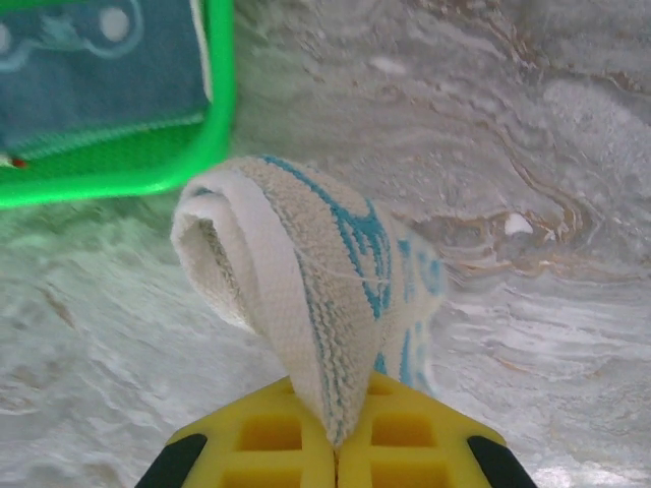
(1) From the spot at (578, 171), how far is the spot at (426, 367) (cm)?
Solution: 20.3 cm
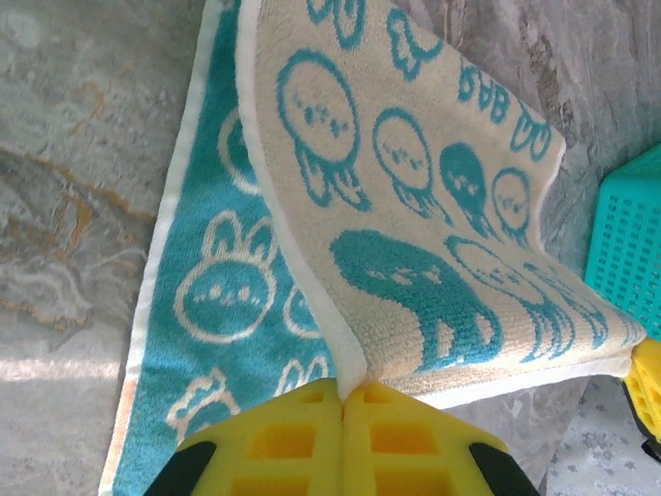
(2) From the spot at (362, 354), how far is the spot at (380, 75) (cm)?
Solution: 15.0 cm
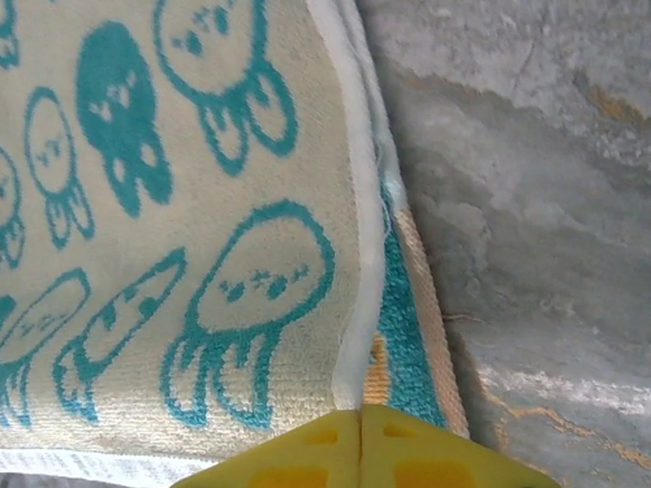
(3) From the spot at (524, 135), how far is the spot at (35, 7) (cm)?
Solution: 19.2 cm
